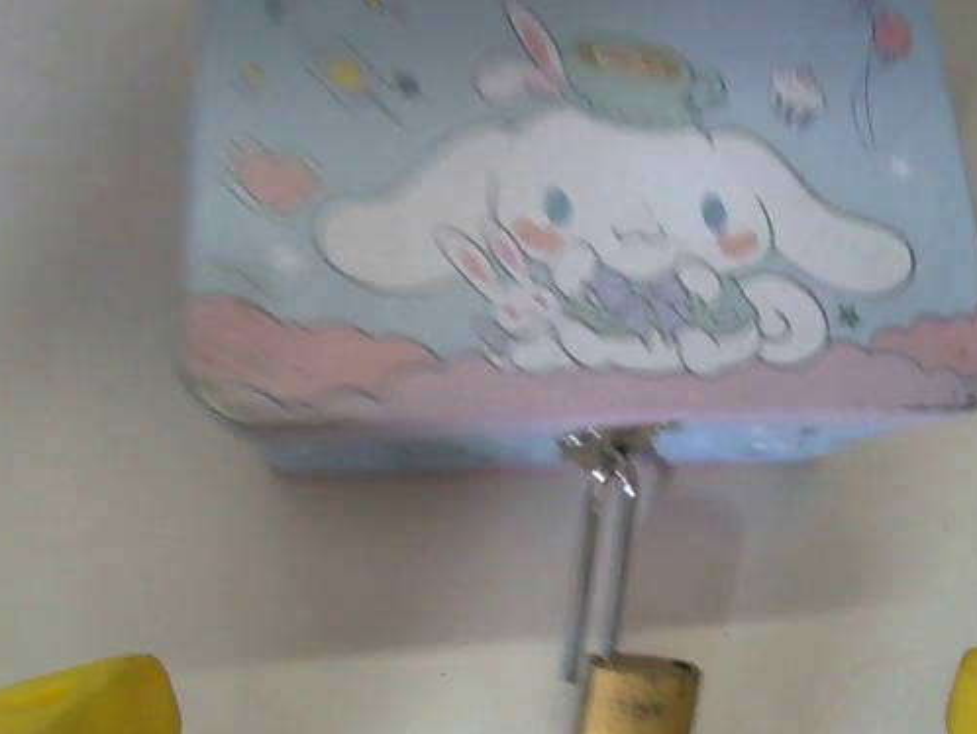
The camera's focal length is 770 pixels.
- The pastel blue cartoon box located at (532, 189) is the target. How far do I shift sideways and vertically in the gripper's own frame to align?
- left 6 mm / up 41 mm
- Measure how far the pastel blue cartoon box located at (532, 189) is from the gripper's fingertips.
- approx 103 mm
